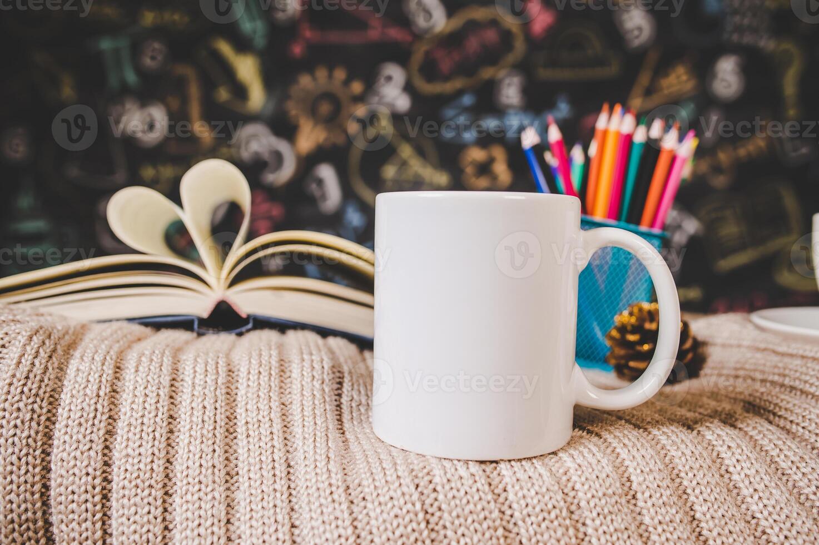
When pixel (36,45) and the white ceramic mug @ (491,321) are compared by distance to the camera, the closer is the white ceramic mug @ (491,321).
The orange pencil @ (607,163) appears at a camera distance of 425 mm.
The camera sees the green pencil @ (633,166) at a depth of 423 mm.
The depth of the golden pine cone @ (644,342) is 403 mm.
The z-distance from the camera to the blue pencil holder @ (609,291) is 426 mm.
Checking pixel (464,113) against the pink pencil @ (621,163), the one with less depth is the pink pencil @ (621,163).
